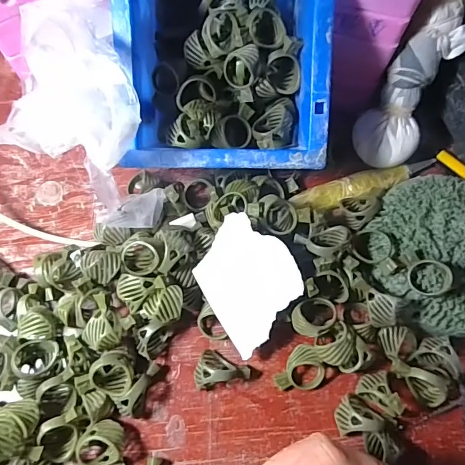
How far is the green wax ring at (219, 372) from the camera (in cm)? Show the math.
Endpoints: (194, 371), (252, 371)
Physical span ≈ 3.5 cm
Span in the image = 252 − 194 = 58 px
Focal length ≈ 410 px
Distance from the camera = focal length × physical span / span in the image = 410 × 3.5 / 58 = 24.7 cm
